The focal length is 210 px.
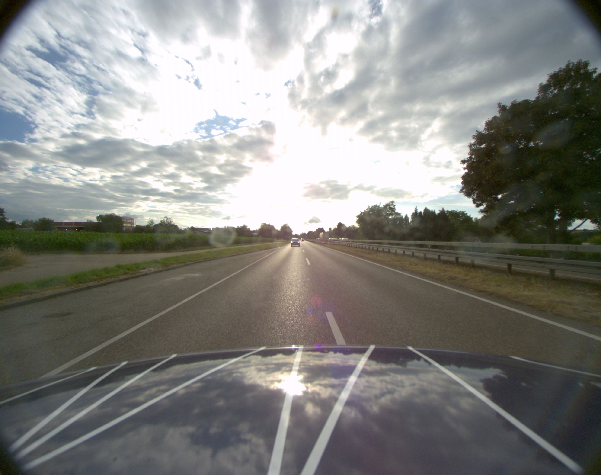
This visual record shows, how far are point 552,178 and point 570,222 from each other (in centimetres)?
806

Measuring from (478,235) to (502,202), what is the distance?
65947 millimetres

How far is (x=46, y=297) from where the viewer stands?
19.0 ft

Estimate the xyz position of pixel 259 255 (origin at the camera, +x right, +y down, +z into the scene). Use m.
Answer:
(-4.28, 1.55, 21.43)

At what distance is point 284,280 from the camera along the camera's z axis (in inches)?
332

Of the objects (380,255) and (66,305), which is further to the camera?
(380,255)

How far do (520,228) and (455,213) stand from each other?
6361 centimetres

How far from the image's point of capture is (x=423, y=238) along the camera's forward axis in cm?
4463

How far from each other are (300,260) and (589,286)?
12753mm

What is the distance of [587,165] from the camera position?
14.2 meters

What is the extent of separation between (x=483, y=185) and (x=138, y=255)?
30562 mm

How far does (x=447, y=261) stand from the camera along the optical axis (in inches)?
498

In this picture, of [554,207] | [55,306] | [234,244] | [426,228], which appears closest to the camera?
[55,306]

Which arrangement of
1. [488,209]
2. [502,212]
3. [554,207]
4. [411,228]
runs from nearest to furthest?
[554,207] < [488,209] < [502,212] < [411,228]

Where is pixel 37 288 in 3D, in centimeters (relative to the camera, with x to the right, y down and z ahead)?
(-793, 144, 633)

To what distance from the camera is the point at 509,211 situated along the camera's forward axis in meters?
18.3

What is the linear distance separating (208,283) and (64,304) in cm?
377

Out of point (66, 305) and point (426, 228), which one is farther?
point (426, 228)

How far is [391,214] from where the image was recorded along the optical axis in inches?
1993

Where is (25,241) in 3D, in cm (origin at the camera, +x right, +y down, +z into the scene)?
(-2167, 12, 1655)

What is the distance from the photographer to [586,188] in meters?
12.4

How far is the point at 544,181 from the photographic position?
46.4 feet

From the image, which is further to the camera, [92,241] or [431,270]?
[92,241]
